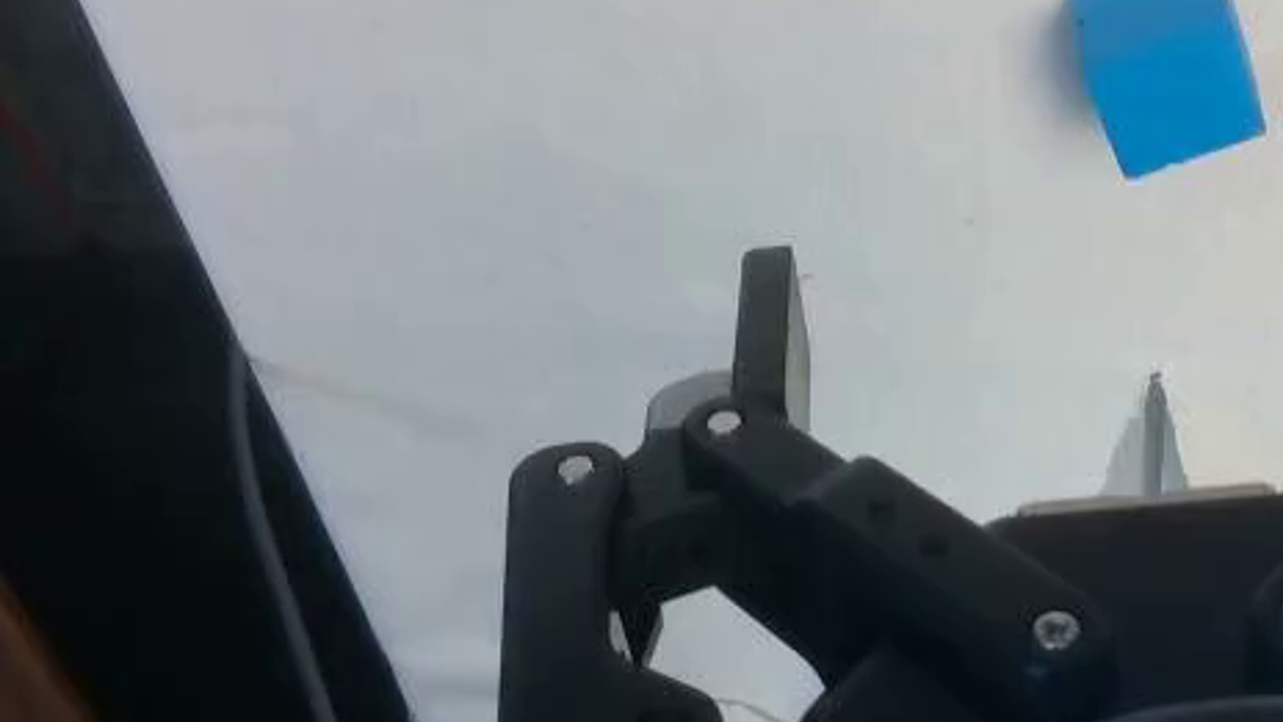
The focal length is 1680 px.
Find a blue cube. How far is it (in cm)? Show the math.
Location: (1168, 59)
Endpoints: (1088, 85), (1240, 34)
Span in the image = sqrt((1240 - 1088)**2 + (85 - 34)**2) = 160 px
Actual span ~ 5.0 cm
Depth = focal length * actual span / span in the image = 1680 * 5.0 / 160 = 52.5 cm
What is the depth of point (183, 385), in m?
1.497
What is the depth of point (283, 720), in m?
1.220
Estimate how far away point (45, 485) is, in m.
1.381
